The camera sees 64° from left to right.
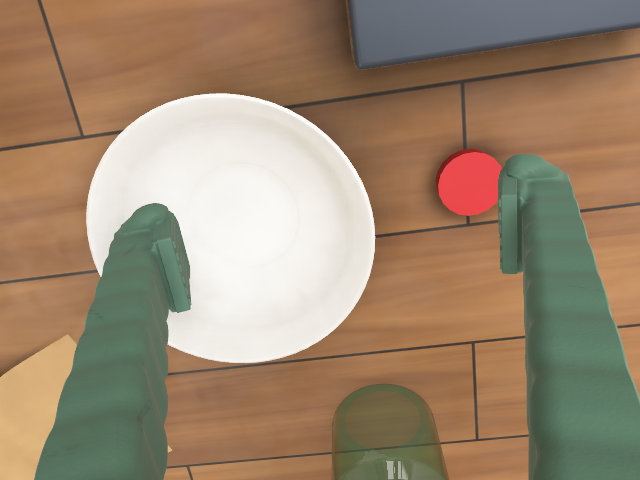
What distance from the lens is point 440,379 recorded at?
417 mm

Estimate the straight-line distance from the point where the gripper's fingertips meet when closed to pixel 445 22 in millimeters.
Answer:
123

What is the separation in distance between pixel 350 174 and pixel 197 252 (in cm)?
13.7

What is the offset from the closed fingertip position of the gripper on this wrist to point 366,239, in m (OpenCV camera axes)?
(0.021, 0.008, 0.084)

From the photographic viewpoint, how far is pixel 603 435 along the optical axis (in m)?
0.081

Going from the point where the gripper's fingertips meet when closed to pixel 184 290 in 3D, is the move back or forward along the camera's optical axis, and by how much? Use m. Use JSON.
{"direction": "back", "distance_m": 0.029}

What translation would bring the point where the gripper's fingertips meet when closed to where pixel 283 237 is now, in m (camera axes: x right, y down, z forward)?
(-0.034, 0.007, 0.134)

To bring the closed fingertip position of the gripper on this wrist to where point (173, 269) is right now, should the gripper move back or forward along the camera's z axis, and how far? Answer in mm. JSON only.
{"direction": "back", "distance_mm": 33}

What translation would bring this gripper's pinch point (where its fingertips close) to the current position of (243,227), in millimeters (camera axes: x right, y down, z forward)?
(-63, 0, 132)

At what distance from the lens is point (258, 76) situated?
333 millimetres

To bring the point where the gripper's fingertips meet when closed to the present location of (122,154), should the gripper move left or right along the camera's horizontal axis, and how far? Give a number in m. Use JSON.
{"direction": "left", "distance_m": 0.127}

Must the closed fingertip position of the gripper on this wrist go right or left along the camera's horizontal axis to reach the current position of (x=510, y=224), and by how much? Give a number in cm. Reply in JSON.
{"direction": "right", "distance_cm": 6.3}

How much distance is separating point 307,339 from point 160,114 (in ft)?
0.560

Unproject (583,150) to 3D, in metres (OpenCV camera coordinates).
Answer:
(0.178, -0.060, 0.344)

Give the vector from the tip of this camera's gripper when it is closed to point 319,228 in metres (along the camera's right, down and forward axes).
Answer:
(-0.008, 0.001, 0.123)

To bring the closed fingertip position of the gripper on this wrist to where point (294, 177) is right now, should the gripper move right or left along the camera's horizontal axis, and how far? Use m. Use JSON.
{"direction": "left", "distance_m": 0.025}

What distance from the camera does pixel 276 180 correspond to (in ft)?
1.152

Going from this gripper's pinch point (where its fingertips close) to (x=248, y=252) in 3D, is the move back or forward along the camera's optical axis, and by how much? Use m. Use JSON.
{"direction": "forward", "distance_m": 0.139}

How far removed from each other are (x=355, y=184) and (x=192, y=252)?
139 mm

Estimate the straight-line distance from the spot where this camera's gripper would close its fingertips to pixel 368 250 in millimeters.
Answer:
87
